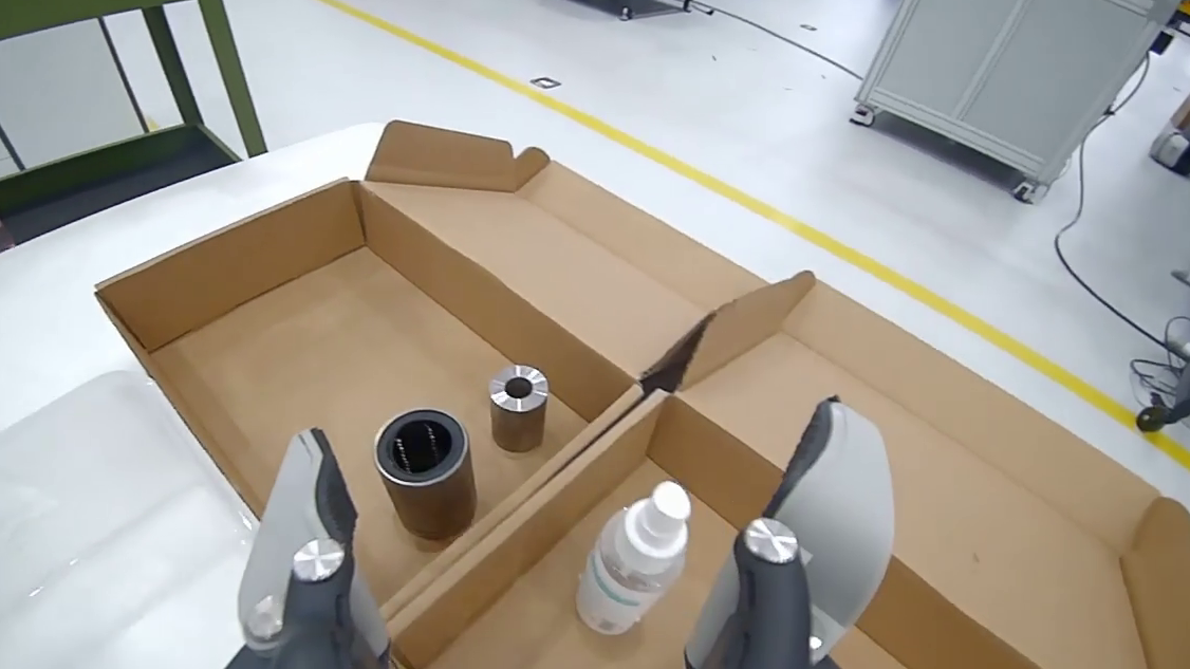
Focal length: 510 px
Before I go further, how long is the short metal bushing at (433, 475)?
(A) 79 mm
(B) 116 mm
(A) 79 mm
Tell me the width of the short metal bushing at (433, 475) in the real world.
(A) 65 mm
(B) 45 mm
(B) 45 mm
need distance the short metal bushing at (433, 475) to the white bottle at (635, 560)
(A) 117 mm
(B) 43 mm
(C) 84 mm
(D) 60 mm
(A) 117 mm
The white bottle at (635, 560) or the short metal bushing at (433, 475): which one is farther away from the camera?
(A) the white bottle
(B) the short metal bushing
(B) the short metal bushing
